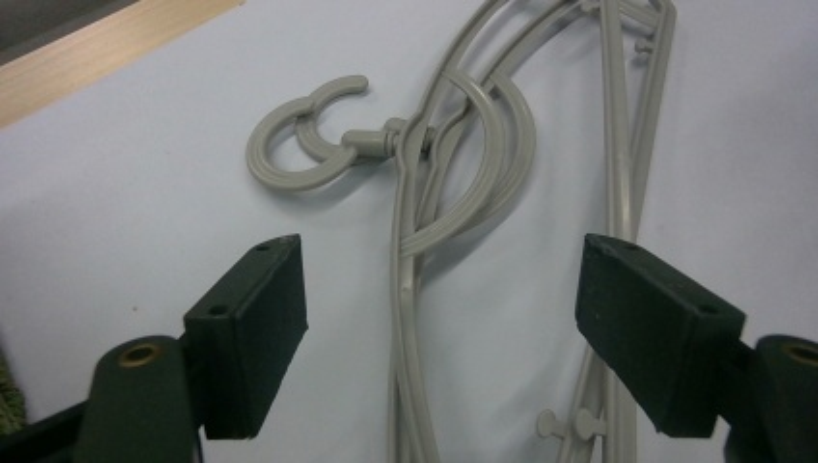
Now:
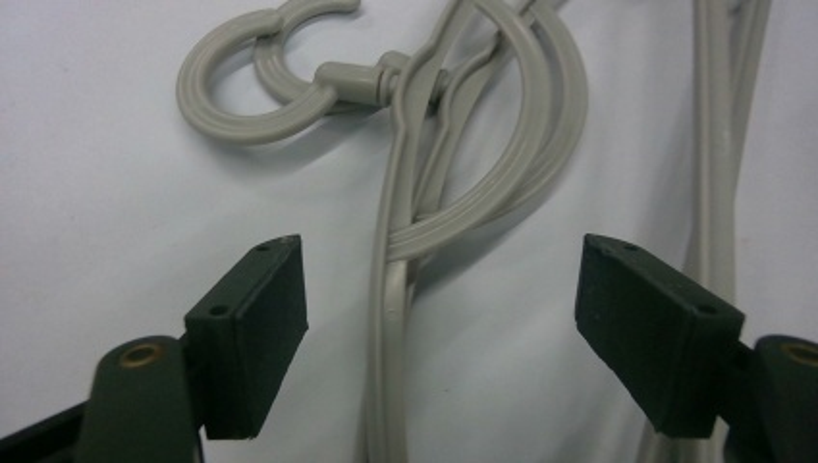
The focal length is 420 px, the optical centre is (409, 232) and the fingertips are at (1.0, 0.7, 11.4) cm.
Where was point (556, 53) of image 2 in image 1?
[511, 107]
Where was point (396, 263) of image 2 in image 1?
[406, 259]
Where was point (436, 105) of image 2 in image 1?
[427, 152]
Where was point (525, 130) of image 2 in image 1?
[488, 163]
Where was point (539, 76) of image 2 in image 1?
[495, 126]
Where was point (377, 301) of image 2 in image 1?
[395, 290]
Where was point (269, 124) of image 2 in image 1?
[310, 176]
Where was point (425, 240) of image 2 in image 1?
[426, 240]
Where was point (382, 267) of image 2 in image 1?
[397, 263]
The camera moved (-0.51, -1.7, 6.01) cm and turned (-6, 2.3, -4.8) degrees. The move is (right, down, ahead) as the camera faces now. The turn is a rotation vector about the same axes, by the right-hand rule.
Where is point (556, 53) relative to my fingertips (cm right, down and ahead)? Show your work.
In image 1: (511, 107)
Lens distortion: small
Without the rotation = (511, 107) rotated by (6, -2.3, 4.8) degrees = (509, 68)
Disparity in x = 509 - 556 = -47 px
Pixels from centre = 509 - 409 = 100 px
Depth = (focal length * move right - pixels from centre * move ahead) / disparity = (420 * (-0.51) - 100 * 6.01) / (-47) = (-214.2 - 601) / (-47) = -815.2 / (-47) = 17.3 cm
Right of the camera = (x - centre x) * depth / focal length = (556 - 409) * 17.3 / 420 = 6.1 cm
Down from the camera = (y - centre y) * depth / focal length = (53 - 232) * 17.3 / 420 = -7.4 cm
Offset = (right, down, depth) - fingertips = (6.1, -7.4, 17.3) - (1.0, 0.7, 11.4) = (5.1, -8.1, 5.9) cm
If I closed now, would that point be between the fingertips? no
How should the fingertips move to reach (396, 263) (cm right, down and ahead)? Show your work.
In image 1: (406, 259)
Lens distortion: small
Without the rotation = (406, 259) rotated by (6, -2.3, 4.8) degrees = (389, 214)
Disparity in y = 214 - 263 = -49 px
Pixels from centre = 214 - 232 = -18 px
Depth = (focal length * move down - pixels from centre * move ahead) / disparity = (420 * (-1.7) - (-18) * 6.01) / (-49) = (-714 - (-108.18)) / (-49) = -605.82 / (-49) = 12.4 cm
Right of the camera = (x - centre x) * depth / focal length = (396 - 409) * 12.4 / 420 = -0.4 cm
Down from the camera = (y - centre y) * depth / focal length = (263 - 232) * 12.4 / 420 = 0.9 cm
Offset = (right, down, depth) - fingertips = (-0.4, 0.9, 12.4) - (1.0, 0.7, 11.4) = (-1.4, 0.2, 1.0) cm
If I closed now, would that point be between the fingertips? maybe
